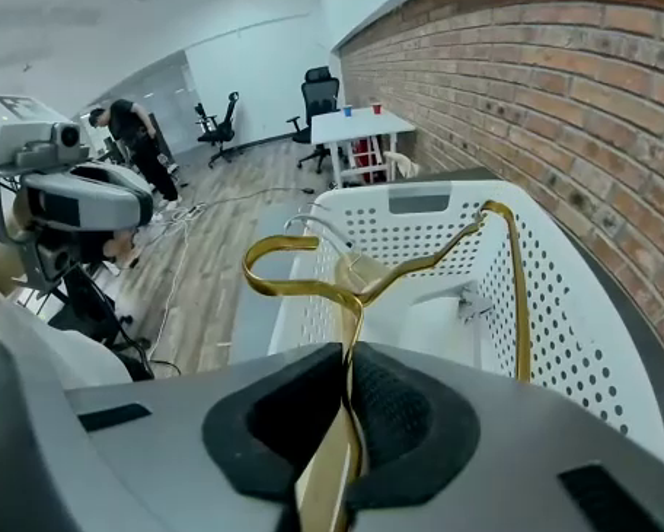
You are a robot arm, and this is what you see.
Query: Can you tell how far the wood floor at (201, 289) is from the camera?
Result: around 1.53 meters
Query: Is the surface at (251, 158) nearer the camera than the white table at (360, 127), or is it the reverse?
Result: the white table at (360, 127)
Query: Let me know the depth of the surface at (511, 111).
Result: around 0.42 meters
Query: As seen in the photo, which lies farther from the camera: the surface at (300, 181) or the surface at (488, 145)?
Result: the surface at (300, 181)
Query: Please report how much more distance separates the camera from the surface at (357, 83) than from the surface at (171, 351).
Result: around 0.81 meters
